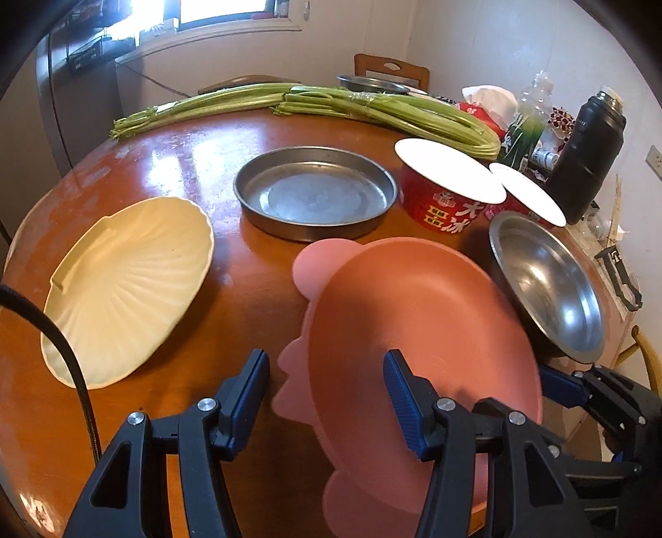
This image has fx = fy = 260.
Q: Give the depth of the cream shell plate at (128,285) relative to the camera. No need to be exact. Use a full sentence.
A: The image puts the cream shell plate at (128,285) at a depth of 135 mm.
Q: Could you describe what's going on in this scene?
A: A shiny reddish-brown table holds an assortment of dishes, including a pale yellow shell-shaped plate, a pink plate with a scalloped edge, and round metal dishes. Long green stalks lie across the back near red and white paper tubs, a bottle of green liquid and a black flask. Black gripper jaws with blue tips reach in from the bottom of the view.
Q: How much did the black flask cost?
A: I can't tell its price from the photo.
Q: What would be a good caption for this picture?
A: Robot grippers reach over a wooden table set with colorful plates, metal dishes and leafy green stalks.
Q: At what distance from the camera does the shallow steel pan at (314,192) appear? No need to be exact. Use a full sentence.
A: The z-distance from the camera to the shallow steel pan at (314,192) is 219 mm.
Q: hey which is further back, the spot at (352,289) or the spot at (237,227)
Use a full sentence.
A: Between the spot at (352,289) and the spot at (237,227), the one lying at greater depth is the spot at (237,227).
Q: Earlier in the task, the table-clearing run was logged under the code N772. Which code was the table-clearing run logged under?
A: It was logged under the code N772.
